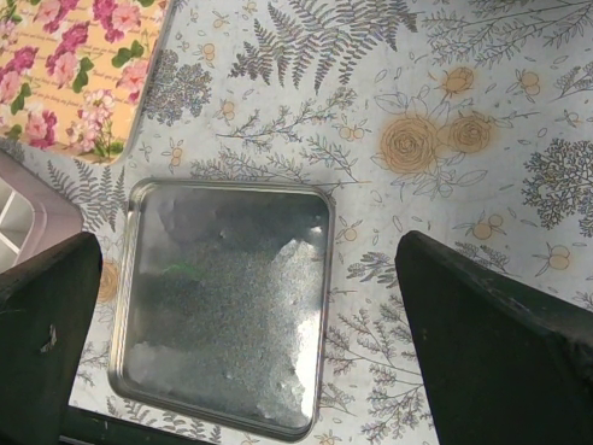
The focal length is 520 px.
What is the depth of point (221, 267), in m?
0.423
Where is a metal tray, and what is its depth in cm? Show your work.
Pixel: (225, 264)
Opposite edges: (209, 418), (238, 184)
Apparent span = √((238 - 209)² + (418 - 184)²) = 236 px
Real span ≈ 18.6 cm
Depth = focal length · real span / apparent span = 520 · 18.6 / 236 = 41.0 cm
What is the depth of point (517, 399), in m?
0.082
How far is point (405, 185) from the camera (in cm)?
37.1
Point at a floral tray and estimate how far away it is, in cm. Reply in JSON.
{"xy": [52, 47], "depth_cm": 53.9}
